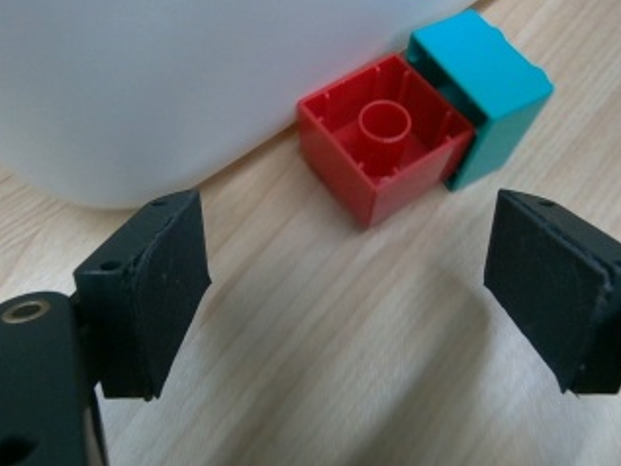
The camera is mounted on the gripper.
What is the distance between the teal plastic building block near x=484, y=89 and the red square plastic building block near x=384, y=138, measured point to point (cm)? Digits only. 2.7
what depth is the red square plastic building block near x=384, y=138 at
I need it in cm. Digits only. 11.3
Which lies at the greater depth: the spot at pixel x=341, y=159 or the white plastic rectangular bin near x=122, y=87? spot at pixel x=341, y=159
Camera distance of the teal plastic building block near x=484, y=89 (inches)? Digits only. 3.8
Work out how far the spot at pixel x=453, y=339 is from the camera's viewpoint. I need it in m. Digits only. 0.102
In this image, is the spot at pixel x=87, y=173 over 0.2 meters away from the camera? No
